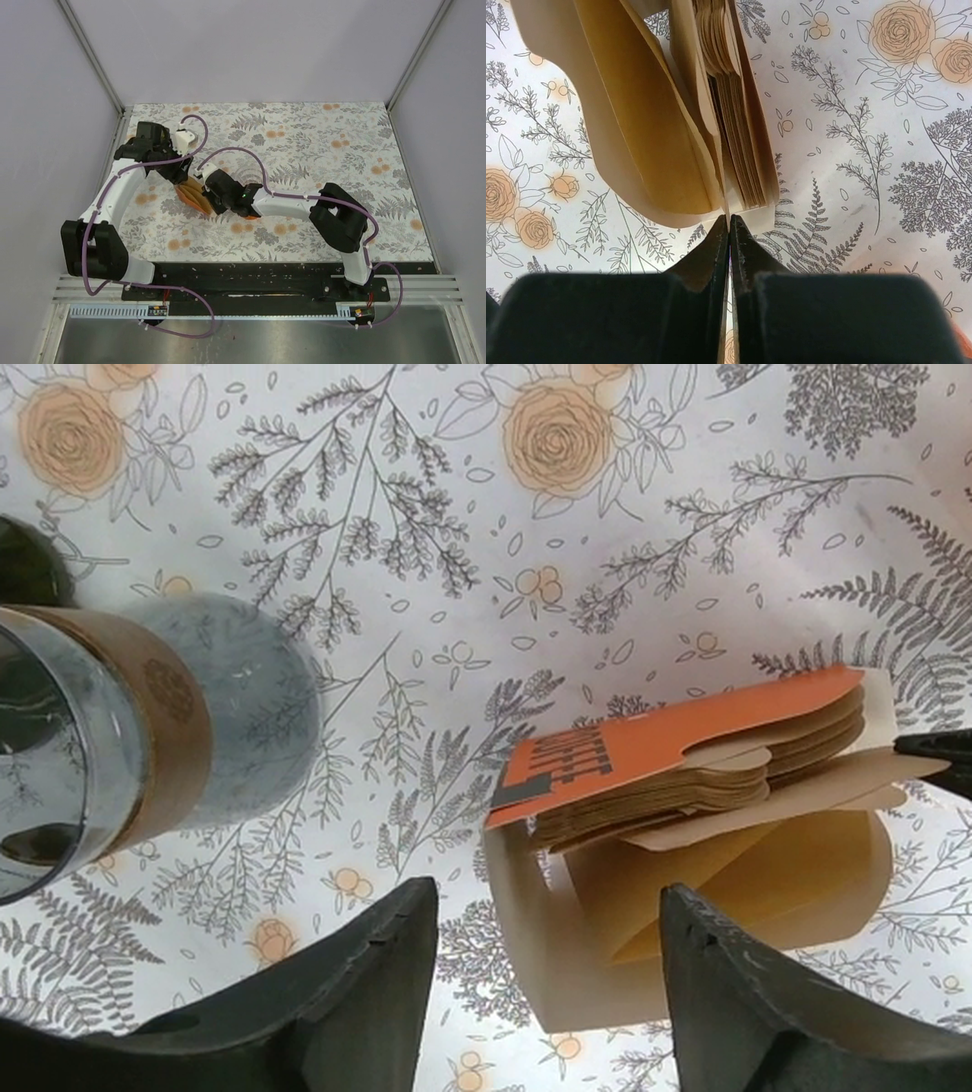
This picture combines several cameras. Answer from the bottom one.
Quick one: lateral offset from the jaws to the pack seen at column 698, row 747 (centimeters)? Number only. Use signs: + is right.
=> 3.9
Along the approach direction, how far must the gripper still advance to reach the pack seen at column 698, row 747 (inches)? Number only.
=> 1.9
